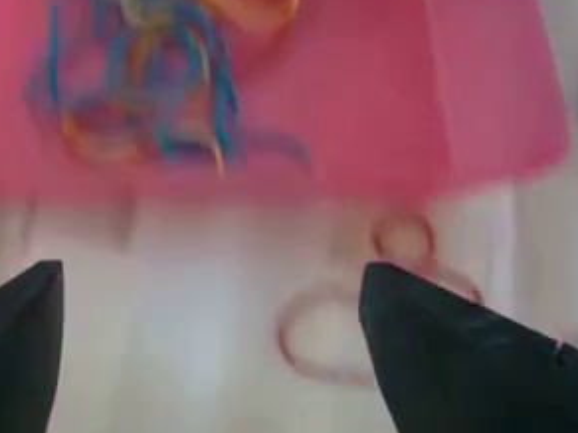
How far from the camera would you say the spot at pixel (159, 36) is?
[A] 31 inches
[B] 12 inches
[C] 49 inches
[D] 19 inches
[B]
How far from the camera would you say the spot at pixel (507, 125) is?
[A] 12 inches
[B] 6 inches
[A]
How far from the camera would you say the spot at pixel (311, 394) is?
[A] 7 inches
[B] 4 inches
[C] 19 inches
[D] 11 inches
[D]
